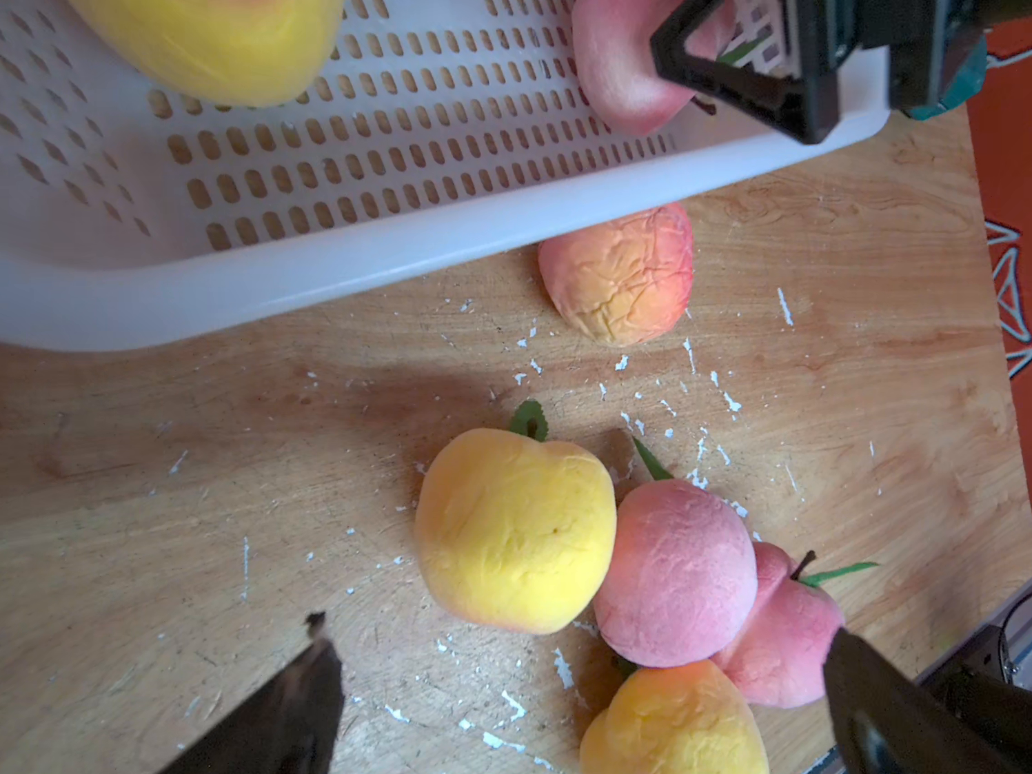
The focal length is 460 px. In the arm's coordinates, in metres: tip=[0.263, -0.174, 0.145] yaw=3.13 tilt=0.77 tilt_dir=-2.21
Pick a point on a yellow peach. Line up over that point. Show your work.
Yellow peach: at (516, 506)
Spot straight below the gripper: (465, 588)
Offset right in the image ≈ 0.013 m
Offset up in the image ≈ 0.024 m
Image right, in the arm's axes = (cos(yaw), sin(yaw)) = (cos(3.13), sin(3.13)) = (-1.000, 0.012)
Image up, in the arm's axes = (-sin(yaw), cos(yaw)) = (-0.012, -1.000)
Move = offset right · image right + offset up · image up = 0.013 · (-1.000, 0.012) + 0.024 · (-0.012, -1.000) = (-0.013, -0.024) m
Goal = tip + move = (0.263, -0.174) + (-0.013, -0.024) = (0.250, -0.198) m
Distance to move = √((-0.013)² + (-0.024)²) = 0.027 m
Lined up before the move (within 0.02 m)? 0.027 ≥ 0.02, so no
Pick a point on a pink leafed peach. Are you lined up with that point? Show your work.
Pink leafed peach: at (617, 271)
Spot straight below the gripper: (465, 588)
Offset right in the image ≈ 0.062 m
Offset up in the image ≈ 0.114 m
Image right, in the arm's axes = (cos(yaw), sin(yaw)) = (cos(3.13), sin(3.13)) = (-1.000, 0.012)
Image up, in the arm's axes = (-sin(yaw), cos(yaw)) = (-0.012, -1.000)
Move = offset right · image right + offset up · image up = 0.062 · (-1.000, 0.012) + 0.114 · (-0.012, -1.000) = (-0.063, -0.113) m
Goal = tip + move = (0.263, -0.174) + (-0.063, -0.113) = (0.200, -0.287) m
Distance to move = √((-0.063)² + (-0.113)²) = 0.129 m
Lined up (within 0.02 m)? 0.129 ≥ 0.02, so no
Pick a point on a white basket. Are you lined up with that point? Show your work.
White basket: at (460, 162)
Spot straight below the gripper: (465, 588)
Offset right in the image ≈ 0.008 m
Offset up in the image ≈ 0.172 m
Image right, in the arm's axes = (cos(yaw), sin(yaw)) = (cos(3.13), sin(3.13)) = (-1.000, 0.012)
Image up, in the arm's axes = (-sin(yaw), cos(yaw)) = (-0.012, -1.000)
Move = offset right · image right + offset up · image up = 0.008 · (-1.000, 0.012) + 0.172 · (-0.012, -1.000) = (-0.010, -0.172) m
Goal = tip + move = (0.263, -0.174) + (-0.010, -0.172) = (0.253, -0.346) m
Distance to move = √((-0.010)² + (-0.172)²) = 0.172 m
Lined up (within 0.02 m)? 0.172 ≥ 0.02, so no
